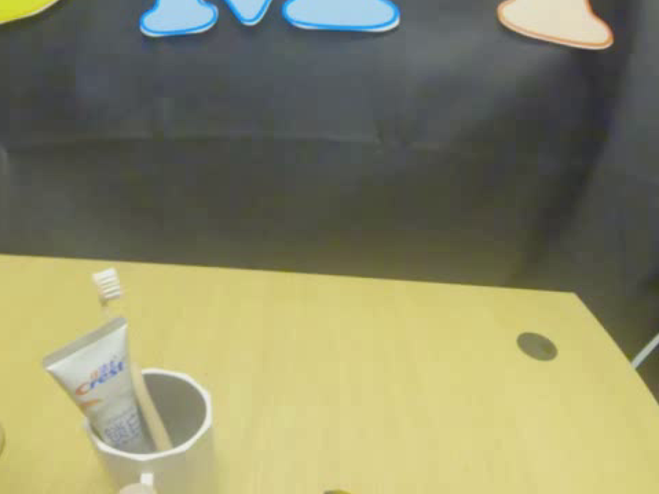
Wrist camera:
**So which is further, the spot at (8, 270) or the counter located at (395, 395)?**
the spot at (8, 270)

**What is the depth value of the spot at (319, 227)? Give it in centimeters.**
approximately 62.3 cm

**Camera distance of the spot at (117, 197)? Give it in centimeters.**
approximately 61.2 cm

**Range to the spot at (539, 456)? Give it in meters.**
approximately 0.330 m

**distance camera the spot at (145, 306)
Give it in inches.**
approximately 19.7 in

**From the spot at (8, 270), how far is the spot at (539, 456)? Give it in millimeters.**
approximately 722 mm

